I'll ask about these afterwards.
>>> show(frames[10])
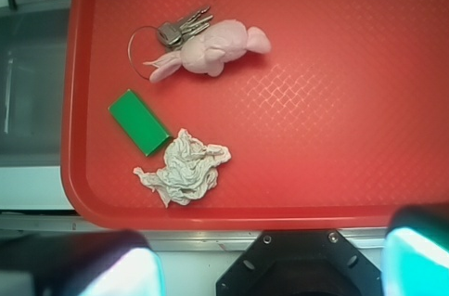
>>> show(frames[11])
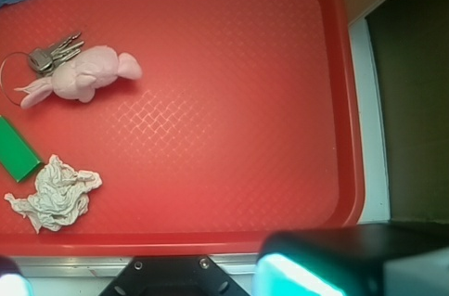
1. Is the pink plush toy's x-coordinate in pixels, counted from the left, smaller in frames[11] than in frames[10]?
yes
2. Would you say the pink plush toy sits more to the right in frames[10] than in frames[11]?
yes
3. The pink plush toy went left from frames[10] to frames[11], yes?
yes
